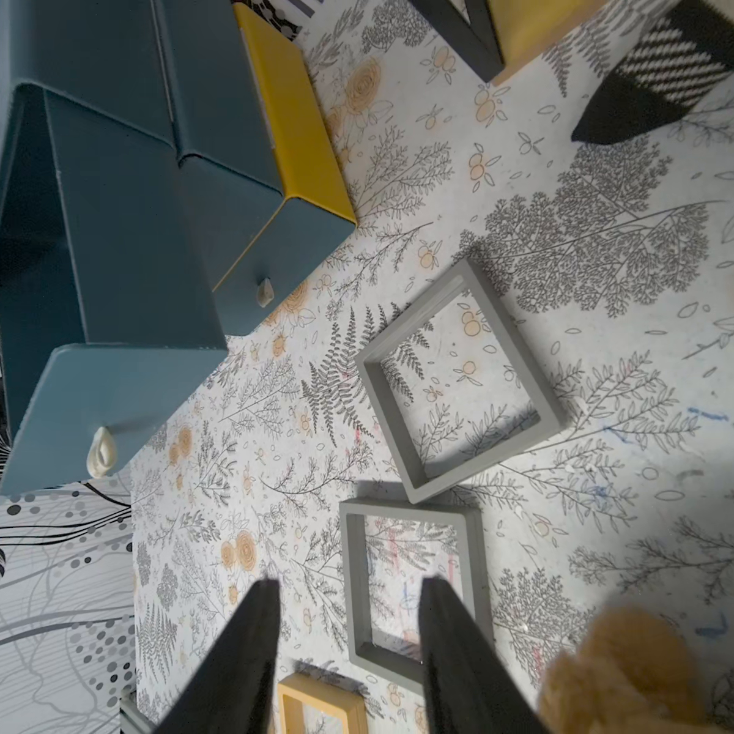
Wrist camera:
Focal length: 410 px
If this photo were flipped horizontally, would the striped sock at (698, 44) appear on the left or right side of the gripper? left
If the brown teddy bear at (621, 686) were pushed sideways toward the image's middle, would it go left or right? left
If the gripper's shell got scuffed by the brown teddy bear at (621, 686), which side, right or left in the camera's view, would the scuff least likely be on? left
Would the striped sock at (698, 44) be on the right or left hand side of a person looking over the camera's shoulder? right
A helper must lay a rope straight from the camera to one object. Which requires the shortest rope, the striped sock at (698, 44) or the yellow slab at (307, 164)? the striped sock
